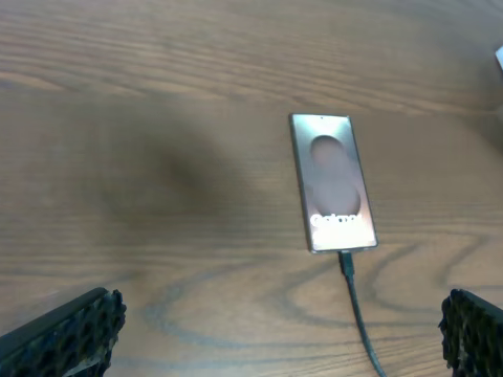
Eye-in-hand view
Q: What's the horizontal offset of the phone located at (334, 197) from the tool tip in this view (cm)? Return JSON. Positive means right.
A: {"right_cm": 5.6}
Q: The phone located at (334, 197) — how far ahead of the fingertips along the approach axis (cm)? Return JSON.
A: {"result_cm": 25.7}
